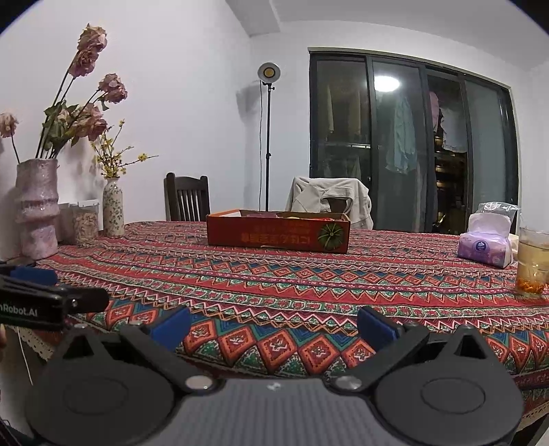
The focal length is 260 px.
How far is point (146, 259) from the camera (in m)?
0.448
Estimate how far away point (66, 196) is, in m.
0.583
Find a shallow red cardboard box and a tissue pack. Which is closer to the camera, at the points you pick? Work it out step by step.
Shallow red cardboard box: at (278, 231), depth ≈ 54.5 cm
Tissue pack: at (484, 245), depth ≈ 43.2 cm
Compare the depths: 43.2 < 54.5
Closer: tissue pack
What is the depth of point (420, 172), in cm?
227.0
